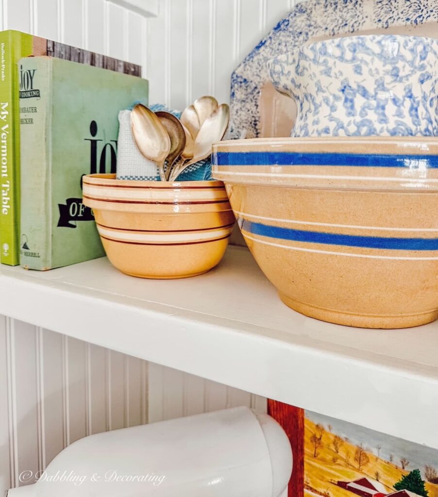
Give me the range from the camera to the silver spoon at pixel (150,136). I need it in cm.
74.7 cm
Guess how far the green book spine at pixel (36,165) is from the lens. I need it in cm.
71.9 cm
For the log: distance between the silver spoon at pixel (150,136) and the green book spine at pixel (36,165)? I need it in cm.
12.2 cm
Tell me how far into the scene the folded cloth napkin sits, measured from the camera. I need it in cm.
76.1 cm
